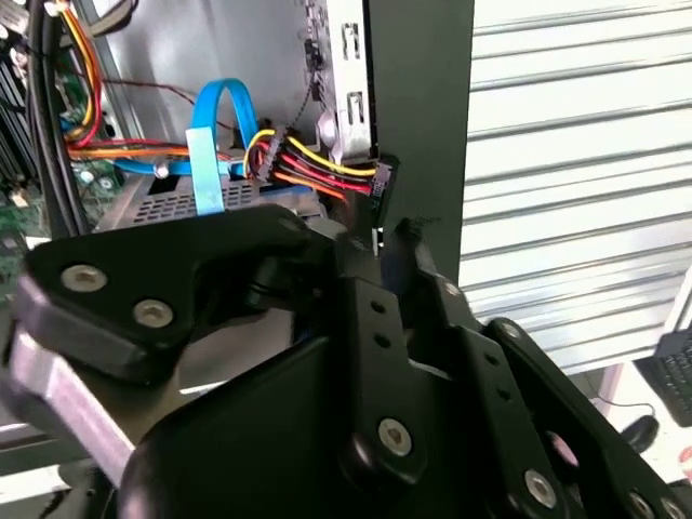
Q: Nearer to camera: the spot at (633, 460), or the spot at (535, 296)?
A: spot at (633, 460)
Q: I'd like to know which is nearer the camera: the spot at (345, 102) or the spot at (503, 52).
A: spot at (345, 102)
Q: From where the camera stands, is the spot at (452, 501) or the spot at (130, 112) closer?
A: spot at (452, 501)
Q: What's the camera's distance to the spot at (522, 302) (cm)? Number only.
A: 46.4
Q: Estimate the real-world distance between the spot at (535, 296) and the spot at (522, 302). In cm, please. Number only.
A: 1.5
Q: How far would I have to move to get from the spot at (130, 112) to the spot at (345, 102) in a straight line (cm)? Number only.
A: 21.2
